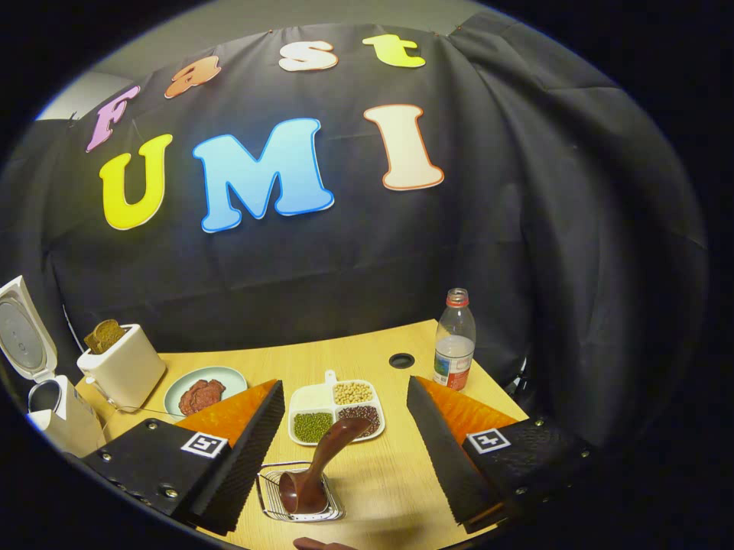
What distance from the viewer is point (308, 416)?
12.82 inches

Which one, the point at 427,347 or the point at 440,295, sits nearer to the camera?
the point at 427,347

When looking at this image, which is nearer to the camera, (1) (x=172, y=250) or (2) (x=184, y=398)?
(2) (x=184, y=398)

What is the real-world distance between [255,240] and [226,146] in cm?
29.6

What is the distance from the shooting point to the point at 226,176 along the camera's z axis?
473mm

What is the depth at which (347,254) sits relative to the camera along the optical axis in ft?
1.836

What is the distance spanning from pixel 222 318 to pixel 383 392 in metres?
0.445

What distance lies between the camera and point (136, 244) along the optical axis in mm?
442

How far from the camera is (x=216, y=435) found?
63 millimetres

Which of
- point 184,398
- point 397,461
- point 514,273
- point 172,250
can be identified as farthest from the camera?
point 514,273

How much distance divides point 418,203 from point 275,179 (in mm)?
344

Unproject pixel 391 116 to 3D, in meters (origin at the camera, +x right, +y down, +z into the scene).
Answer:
(0.077, -0.465, 0.508)

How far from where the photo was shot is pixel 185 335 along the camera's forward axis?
1.748 ft

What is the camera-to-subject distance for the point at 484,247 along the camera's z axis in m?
0.588

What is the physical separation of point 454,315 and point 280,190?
46.5cm

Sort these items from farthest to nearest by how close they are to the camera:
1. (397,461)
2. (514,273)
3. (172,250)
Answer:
(514,273), (172,250), (397,461)

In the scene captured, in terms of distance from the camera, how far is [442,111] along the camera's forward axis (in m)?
0.522

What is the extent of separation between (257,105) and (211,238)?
42.5 centimetres

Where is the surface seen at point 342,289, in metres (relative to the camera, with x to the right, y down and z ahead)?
(-0.058, 0.038, 0.574)

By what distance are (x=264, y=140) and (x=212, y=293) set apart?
453 mm

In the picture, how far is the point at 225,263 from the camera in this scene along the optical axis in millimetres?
515

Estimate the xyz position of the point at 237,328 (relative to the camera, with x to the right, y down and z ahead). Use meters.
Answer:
(-0.330, 0.155, 0.553)

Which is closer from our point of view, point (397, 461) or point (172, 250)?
point (397, 461)
